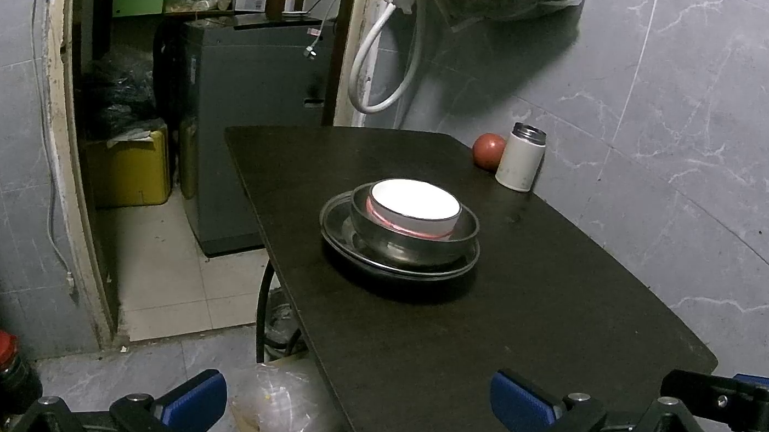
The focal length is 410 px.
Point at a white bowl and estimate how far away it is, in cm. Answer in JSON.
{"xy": [413, 207], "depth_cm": 36.0}
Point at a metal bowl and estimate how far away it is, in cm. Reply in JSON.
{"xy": [403, 249], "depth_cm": 34.8}
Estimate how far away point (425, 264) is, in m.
0.352
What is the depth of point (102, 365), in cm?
105.4
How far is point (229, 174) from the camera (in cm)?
134.0
